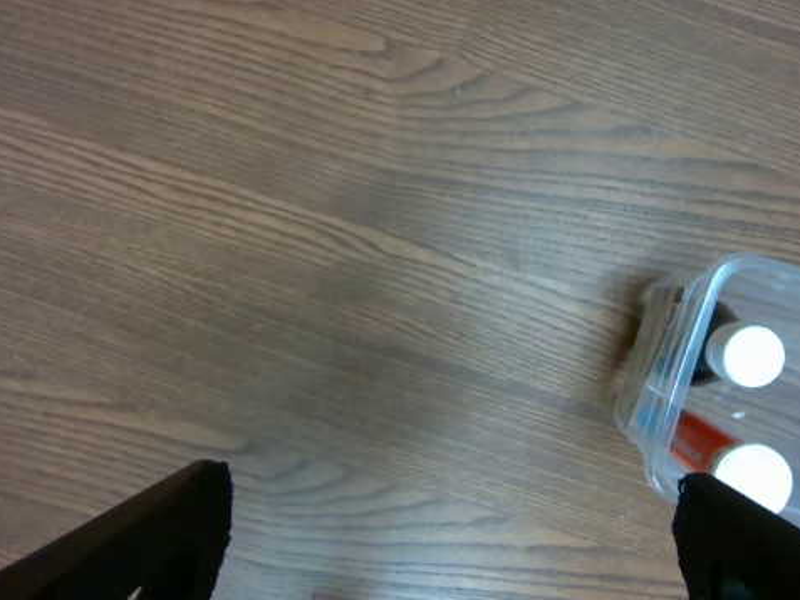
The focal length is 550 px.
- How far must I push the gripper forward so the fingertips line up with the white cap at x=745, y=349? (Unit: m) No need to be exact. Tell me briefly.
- Estimated 0.15m.
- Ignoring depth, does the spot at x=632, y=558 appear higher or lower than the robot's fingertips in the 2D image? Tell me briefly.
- The spot at x=632, y=558 is lower in the 2D image.
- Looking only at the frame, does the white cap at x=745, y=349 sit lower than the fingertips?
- No.
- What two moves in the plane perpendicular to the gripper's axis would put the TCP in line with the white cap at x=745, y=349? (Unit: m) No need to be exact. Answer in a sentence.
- Shift 0.14m right and 0.06m down.
